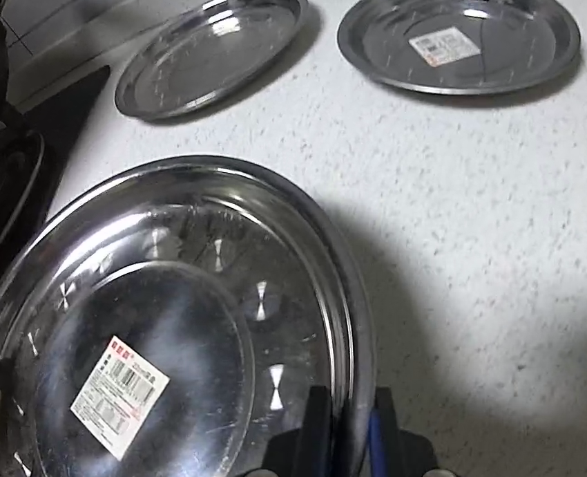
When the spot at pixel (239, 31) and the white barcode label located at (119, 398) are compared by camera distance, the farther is the spot at pixel (239, 31).
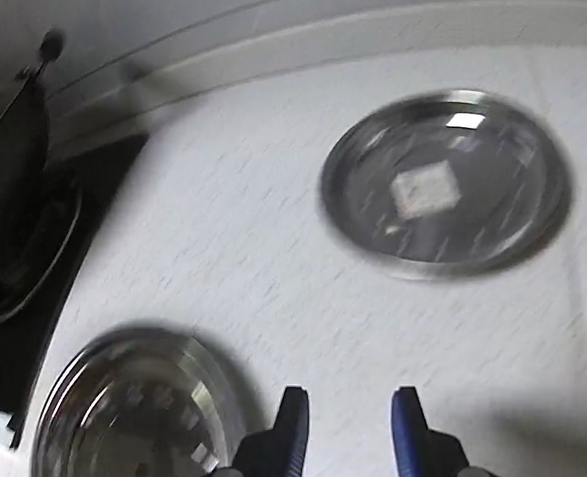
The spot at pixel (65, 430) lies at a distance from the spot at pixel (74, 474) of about 4 cm.
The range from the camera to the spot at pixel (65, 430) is 26 cm.
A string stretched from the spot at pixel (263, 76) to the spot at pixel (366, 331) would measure 35 cm.
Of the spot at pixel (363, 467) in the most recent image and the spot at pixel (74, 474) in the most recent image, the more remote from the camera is the spot at pixel (74, 474) in the most recent image.
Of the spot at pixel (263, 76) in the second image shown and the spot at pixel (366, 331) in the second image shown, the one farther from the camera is the spot at pixel (263, 76) in the second image shown.
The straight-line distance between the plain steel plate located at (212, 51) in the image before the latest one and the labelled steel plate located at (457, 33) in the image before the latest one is 22 cm.
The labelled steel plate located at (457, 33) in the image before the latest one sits 27 cm from the camera.
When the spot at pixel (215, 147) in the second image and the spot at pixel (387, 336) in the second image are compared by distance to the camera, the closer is the spot at pixel (387, 336) in the second image.
